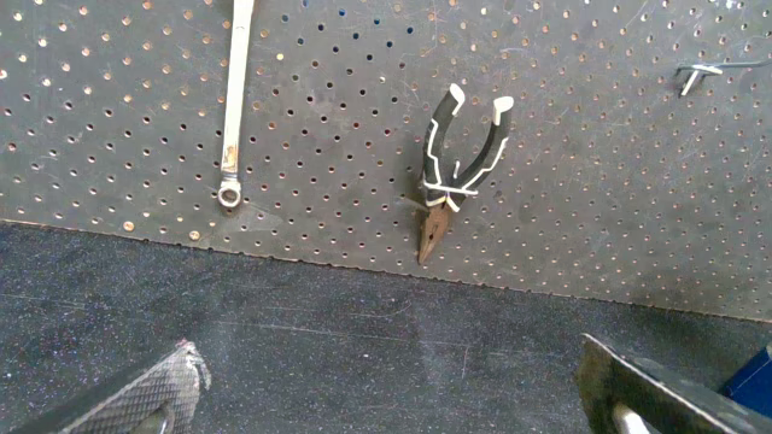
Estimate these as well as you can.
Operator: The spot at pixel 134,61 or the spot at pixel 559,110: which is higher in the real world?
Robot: It's the spot at pixel 559,110.
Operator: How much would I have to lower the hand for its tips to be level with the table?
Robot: The drop is 0.156 metres.
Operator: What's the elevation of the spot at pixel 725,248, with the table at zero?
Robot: Its height is 0.092 metres.
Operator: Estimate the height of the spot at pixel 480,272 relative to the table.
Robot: Its height is 0.020 metres.
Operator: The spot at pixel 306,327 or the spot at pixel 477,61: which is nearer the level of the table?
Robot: The spot at pixel 306,327 is lower.
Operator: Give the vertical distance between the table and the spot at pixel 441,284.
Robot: It's 0.000 metres up.
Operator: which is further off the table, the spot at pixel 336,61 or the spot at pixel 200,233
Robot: It's the spot at pixel 336,61.
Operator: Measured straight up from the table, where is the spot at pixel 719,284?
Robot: It's 0.051 metres up.
